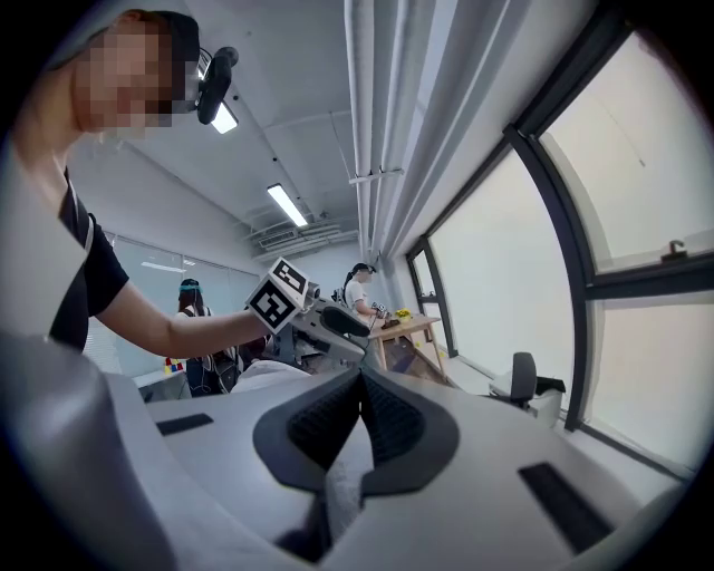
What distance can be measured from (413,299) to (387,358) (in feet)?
3.678

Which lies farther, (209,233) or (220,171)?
(209,233)

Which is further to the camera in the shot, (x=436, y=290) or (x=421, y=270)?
(x=421, y=270)

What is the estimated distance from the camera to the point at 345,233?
3669mm

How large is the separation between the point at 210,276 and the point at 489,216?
3807 mm

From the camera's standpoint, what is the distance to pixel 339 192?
3.017 metres

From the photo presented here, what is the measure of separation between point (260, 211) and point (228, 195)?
0.761 meters

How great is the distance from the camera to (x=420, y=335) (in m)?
2.762

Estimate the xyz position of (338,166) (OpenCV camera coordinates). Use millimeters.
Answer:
(-351, -1898, 2374)

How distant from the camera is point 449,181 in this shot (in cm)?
101.3

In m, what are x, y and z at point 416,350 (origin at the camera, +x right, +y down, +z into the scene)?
(0.984, 1.160, 2.756)

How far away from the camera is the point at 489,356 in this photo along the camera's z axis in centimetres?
131.5

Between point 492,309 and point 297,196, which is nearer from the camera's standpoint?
point 492,309

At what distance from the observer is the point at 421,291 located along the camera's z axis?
2782 mm

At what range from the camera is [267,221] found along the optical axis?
336.1cm

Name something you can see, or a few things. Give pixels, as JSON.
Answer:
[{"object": "clothing", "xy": [341, 485]}]

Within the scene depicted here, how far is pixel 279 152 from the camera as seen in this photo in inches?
70.44

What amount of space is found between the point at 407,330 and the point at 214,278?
3.238 m
